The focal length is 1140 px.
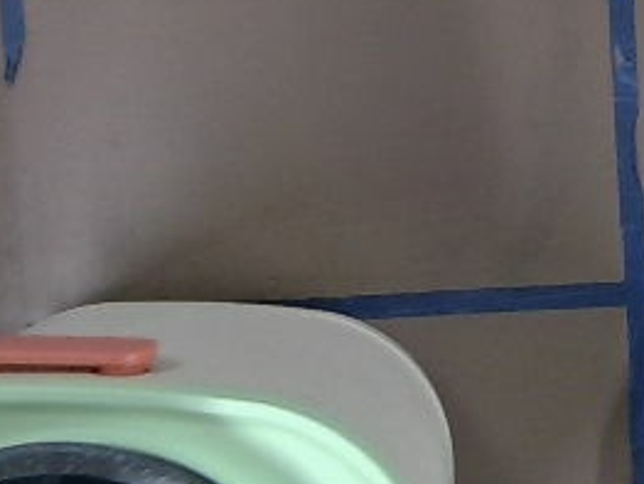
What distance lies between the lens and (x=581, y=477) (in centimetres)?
46.3

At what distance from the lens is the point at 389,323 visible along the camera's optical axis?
0.47m

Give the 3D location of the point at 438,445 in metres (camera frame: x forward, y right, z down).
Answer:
(0.412, 0.042, 0.073)

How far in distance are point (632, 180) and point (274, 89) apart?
14.8cm

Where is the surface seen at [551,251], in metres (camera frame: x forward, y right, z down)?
(0.451, 0.092, 0.004)

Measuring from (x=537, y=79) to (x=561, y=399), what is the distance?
13.0 centimetres

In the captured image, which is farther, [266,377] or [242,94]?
[242,94]

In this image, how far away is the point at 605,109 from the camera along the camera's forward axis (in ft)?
1.44

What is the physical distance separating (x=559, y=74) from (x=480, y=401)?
0.448 ft

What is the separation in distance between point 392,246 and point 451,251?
0.02 metres

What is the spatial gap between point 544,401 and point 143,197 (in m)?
0.18

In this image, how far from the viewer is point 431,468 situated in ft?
1.21

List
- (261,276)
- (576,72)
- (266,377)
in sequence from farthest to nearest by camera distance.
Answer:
(261,276)
(576,72)
(266,377)

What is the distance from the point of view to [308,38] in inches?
17.88

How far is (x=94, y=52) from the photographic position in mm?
470

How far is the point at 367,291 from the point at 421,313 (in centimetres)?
2.4

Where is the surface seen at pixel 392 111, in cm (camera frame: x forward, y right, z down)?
(45.3, 2.8, -5.2)

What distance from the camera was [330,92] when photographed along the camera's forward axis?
456 mm

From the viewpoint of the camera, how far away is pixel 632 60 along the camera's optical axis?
0.43 metres

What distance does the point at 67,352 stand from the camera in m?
0.34

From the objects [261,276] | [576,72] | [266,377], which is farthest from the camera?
[261,276]

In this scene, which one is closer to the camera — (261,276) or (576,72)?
(576,72)
